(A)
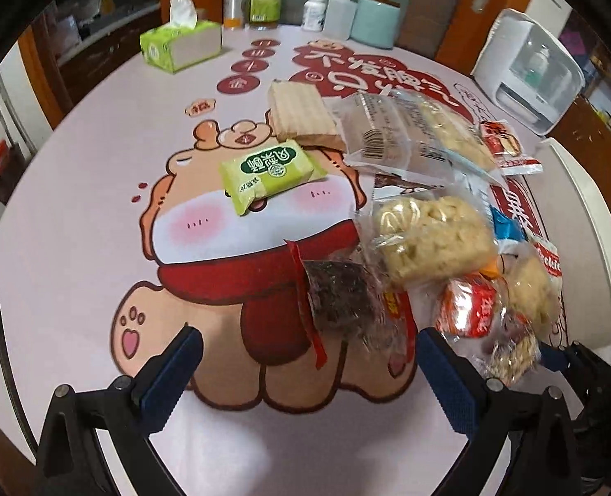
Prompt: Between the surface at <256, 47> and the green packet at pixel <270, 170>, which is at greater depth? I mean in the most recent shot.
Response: surface at <256, 47>

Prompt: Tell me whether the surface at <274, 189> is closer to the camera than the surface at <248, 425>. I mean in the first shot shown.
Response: no

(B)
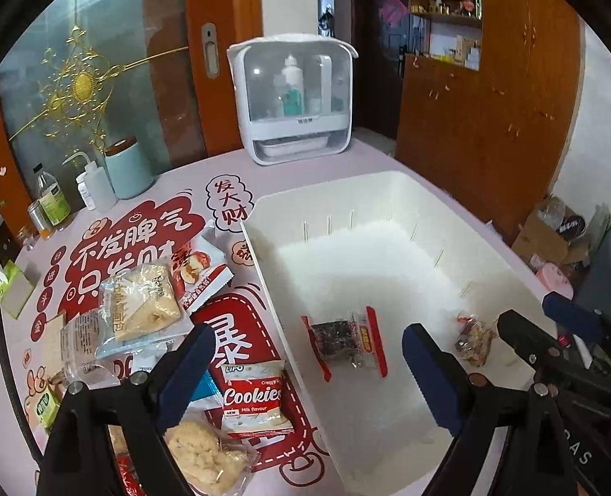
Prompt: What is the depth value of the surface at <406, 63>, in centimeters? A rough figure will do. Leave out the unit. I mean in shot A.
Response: 41

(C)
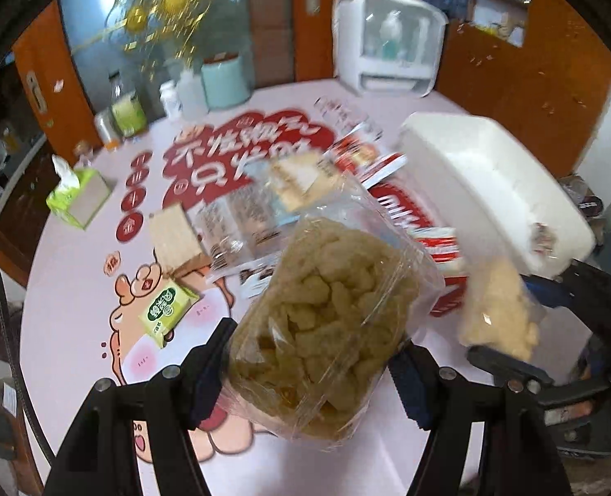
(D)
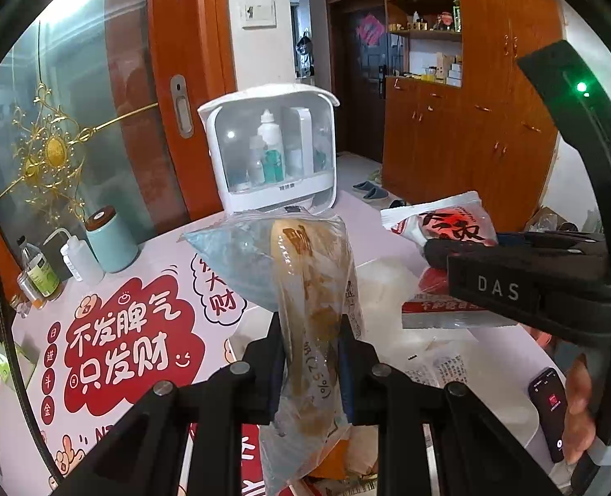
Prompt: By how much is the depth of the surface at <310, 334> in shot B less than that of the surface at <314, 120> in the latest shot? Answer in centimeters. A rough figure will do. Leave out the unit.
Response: 21

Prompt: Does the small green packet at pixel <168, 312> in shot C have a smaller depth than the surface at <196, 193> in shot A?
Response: no

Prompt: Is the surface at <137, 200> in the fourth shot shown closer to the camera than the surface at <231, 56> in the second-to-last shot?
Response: no

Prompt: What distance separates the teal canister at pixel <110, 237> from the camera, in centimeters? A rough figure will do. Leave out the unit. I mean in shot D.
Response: 44

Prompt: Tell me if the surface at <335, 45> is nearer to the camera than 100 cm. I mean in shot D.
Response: no

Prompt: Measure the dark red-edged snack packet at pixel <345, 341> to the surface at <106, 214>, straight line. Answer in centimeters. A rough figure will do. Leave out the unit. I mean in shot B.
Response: 60

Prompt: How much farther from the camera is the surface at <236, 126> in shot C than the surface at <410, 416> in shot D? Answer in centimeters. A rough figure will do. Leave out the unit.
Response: 42

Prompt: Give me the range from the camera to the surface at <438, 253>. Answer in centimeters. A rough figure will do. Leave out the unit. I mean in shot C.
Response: 27

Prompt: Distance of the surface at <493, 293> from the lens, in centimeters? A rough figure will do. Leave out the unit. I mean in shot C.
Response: 11

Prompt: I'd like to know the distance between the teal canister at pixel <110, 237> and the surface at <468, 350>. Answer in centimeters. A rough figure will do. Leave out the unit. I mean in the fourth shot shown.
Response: 68

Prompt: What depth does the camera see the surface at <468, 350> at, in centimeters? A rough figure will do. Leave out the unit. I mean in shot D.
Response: 24

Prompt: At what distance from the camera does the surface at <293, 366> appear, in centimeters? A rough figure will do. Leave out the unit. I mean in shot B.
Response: 17

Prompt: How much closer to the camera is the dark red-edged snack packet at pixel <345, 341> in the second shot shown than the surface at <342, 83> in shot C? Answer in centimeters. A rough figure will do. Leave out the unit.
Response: 36

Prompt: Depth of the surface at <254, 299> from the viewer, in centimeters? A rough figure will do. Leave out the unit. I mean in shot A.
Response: 15

